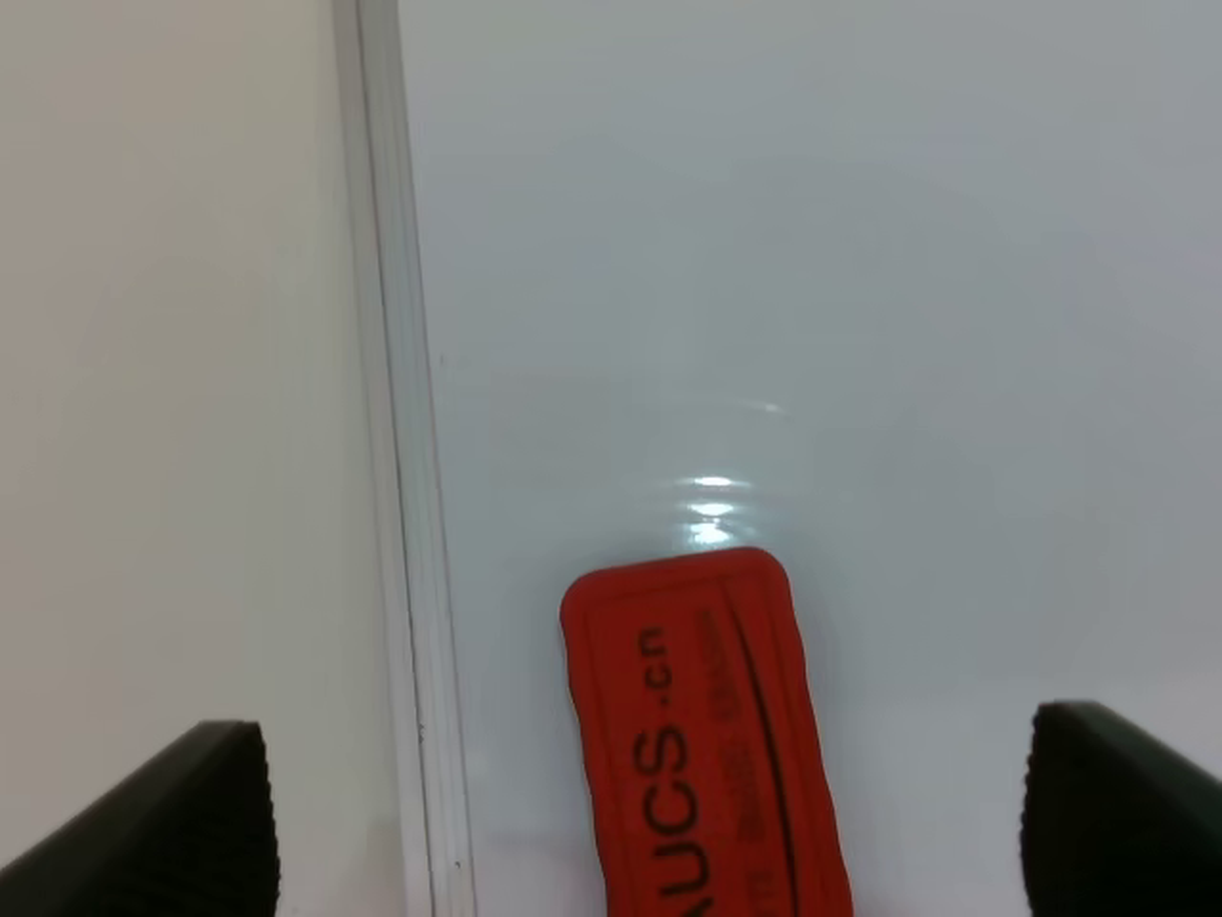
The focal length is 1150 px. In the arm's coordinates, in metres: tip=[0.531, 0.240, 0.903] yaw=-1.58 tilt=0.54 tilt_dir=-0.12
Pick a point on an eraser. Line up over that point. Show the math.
Eraser: pixel (707, 744)
Spot straight below the gripper: (592, 680)
Gap right in the image ≈ 0.026 m
Gap up in the image ≈ -0.015 m
Image right, in the arm's axes = (cos(yaw), sin(yaw)) = (cos(-1.58), sin(-1.58)) = (-0.009, -1.000)
Image up, in the arm's axes = (-sin(yaw), cos(yaw)) = (1.000, -0.009)
Move = gap right × image right + gap up × image up = 0.026 × (-0.009, -1.000) + (-0.015) × (1.000, -0.009) = (-0.015, -0.026) m
Target = tip + move = (0.531, 0.240) + (-0.015, -0.026) = (0.516, 0.214) m
Length of the move = √((-0.015)² + (-0.026)²) = 0.030 m
Lined up to begin with (within 0.02 m)? 0.030 ≥ 0.02, so no
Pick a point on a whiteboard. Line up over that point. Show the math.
Whiteboard: pixel (800, 285)
Spot straight below the gripper: (592, 680)
Gap right in the image ≈ 0.056 m
Gap up in the image ≈ 0.100 m
Image right, in the arm's axes = (cos(yaw), sin(yaw)) = (cos(-1.58), sin(-1.58)) = (-0.009, -1.000)
Image up, in the arm's axes = (-sin(yaw), cos(yaw)) = (1.000, -0.009)
Move = gap right × image right + gap up × image up = 0.056 × (-0.009, -1.000) + 0.100 × (1.000, -0.009) = (0.099, -0.057) m
Target = tip + move = (0.531, 0.240) + (0.099, -0.057) = (0.630, 0.183) m
Length of the move = √(0.099² + (-0.057)²) = 0.114 m
Lined up to begin with (within 0.02 m)? 0.114 ≥ 0.02, so no
